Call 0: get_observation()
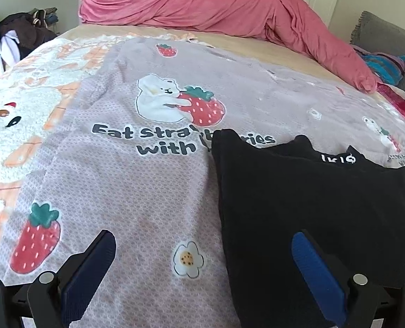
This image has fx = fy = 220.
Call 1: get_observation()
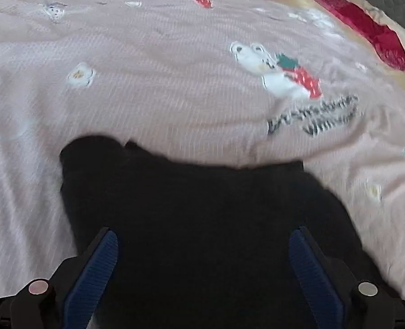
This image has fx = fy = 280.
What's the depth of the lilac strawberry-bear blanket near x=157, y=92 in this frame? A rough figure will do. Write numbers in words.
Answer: twenty-nine centimetres
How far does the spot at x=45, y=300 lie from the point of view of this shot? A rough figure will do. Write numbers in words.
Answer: six centimetres
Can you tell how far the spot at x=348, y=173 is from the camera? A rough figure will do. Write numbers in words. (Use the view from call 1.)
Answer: thirty-one centimetres
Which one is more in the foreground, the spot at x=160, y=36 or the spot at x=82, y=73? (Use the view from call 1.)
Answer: the spot at x=82, y=73
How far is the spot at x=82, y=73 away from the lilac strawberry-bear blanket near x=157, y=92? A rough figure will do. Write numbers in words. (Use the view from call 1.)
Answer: nine centimetres
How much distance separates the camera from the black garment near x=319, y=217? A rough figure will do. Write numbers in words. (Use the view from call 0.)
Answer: twenty-one centimetres
